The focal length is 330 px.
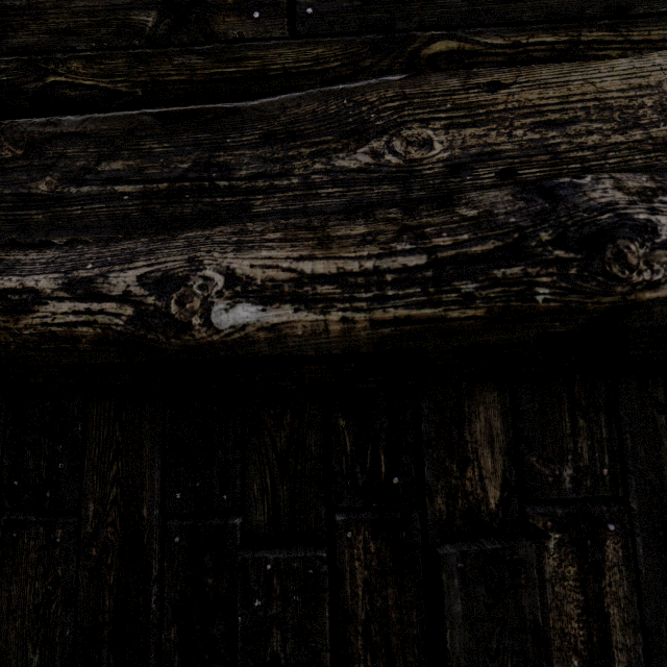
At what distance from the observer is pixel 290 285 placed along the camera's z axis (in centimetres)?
78

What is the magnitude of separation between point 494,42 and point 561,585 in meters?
1.48

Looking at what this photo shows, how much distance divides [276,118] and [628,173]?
928mm

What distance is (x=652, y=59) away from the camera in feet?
2.85

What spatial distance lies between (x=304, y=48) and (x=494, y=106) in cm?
60

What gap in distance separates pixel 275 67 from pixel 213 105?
24 cm

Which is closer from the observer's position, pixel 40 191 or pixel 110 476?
pixel 110 476

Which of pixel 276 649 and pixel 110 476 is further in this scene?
pixel 110 476

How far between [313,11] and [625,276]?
1.14 m

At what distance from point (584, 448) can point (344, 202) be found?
2.82ft

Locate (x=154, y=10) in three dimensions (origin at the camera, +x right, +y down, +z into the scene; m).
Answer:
(-0.56, -1.02, 1.05)

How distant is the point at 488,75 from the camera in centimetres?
90

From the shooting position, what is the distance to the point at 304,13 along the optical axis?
102 cm

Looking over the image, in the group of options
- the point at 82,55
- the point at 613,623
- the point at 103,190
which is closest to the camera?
the point at 613,623

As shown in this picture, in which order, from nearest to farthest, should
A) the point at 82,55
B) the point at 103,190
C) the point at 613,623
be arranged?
the point at 613,623
the point at 103,190
the point at 82,55

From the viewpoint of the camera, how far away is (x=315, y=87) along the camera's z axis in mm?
1040

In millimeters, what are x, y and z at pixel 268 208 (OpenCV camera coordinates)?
(-181, -346, 927)

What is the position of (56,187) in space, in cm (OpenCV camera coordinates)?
(-83, -44, 100)

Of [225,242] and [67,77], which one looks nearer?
[225,242]

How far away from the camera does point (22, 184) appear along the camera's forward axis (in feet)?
3.34

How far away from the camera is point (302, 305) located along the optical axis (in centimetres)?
77

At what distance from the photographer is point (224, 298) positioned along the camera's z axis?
80 centimetres

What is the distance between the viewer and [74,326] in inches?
33.2
